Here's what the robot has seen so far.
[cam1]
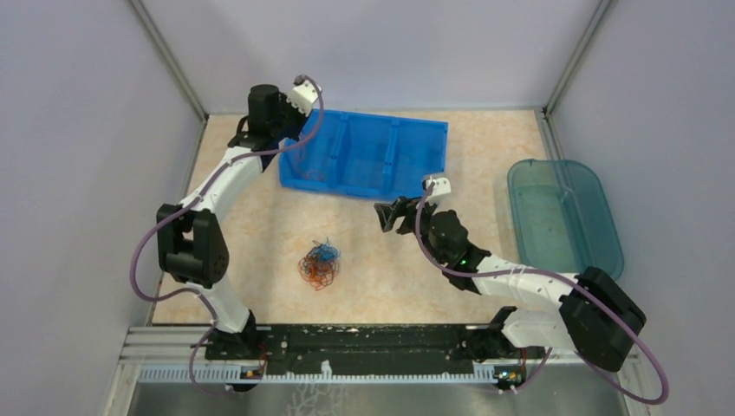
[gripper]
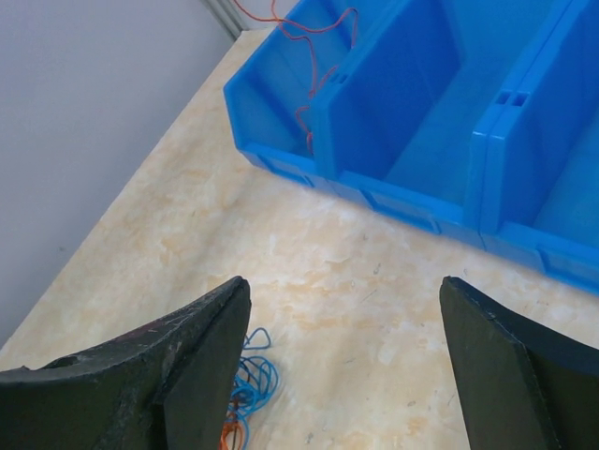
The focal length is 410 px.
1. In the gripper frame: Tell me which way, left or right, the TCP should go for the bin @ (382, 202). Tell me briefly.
In the photo, the bin @ (382, 202) is found to the right of the gripper.
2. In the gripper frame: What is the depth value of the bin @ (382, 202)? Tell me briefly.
The camera sees the bin @ (382, 202) at a depth of 0.34 m.
